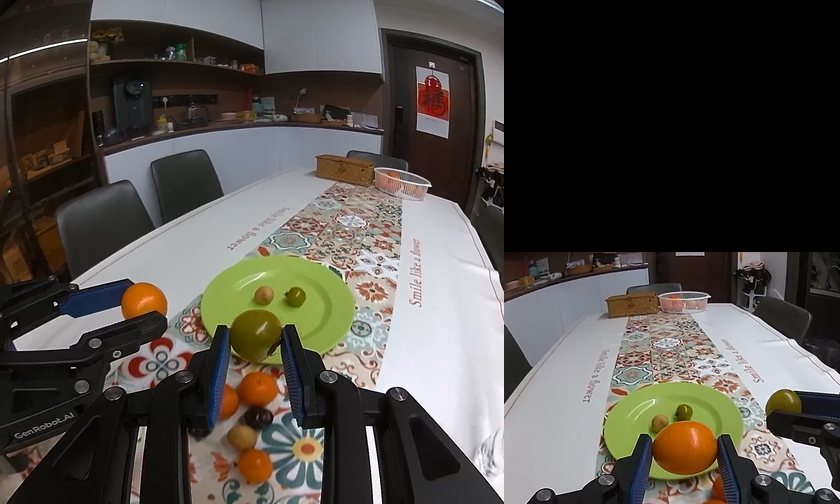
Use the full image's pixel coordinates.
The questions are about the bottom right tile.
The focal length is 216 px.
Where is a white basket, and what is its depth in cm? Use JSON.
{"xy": [684, 302], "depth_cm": 95.7}
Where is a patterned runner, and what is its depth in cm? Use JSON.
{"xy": [676, 347], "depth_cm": 63.3}
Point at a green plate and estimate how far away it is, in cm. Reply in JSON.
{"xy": [715, 408], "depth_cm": 36.7}
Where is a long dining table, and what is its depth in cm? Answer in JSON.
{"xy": [522, 392], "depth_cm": 44.7}
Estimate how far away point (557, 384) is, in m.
0.475
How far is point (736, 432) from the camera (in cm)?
30.7
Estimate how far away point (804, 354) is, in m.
0.584
